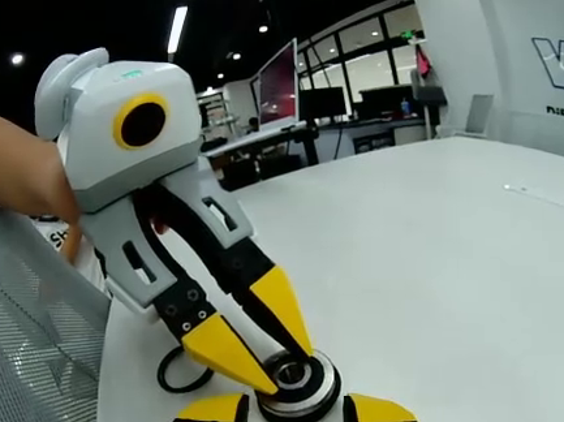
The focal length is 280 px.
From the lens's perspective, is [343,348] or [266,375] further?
[343,348]

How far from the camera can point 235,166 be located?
3.475 metres

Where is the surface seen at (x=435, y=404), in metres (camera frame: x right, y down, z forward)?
(0.076, 0.092, 0.094)

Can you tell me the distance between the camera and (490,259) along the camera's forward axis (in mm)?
191

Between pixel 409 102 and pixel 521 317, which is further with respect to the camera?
pixel 409 102

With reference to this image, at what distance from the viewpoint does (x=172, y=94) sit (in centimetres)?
10.1

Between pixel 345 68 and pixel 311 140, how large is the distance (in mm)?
3625

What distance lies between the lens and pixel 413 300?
0.173 metres

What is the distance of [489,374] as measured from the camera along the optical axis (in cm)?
9.7

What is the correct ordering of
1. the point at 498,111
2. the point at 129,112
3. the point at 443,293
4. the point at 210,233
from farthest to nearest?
1. the point at 498,111
2. the point at 443,293
3. the point at 210,233
4. the point at 129,112

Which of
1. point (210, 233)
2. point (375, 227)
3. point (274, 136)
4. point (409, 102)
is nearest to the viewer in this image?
point (210, 233)

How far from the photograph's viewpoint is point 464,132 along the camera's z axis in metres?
1.839

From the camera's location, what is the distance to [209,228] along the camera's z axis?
140 mm

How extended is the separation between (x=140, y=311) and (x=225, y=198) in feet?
0.251

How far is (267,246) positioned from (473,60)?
2401mm

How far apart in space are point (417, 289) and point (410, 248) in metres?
0.066

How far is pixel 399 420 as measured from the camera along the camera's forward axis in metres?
0.063

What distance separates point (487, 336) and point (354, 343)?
0.288 feet

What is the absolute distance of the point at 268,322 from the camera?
0.434ft

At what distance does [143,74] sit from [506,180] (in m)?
0.534

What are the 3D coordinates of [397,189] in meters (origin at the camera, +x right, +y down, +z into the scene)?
(0.184, -0.039, 0.414)

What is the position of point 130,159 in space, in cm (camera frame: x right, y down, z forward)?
(-6.2, -2.3, 10.0)

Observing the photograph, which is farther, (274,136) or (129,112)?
(274,136)
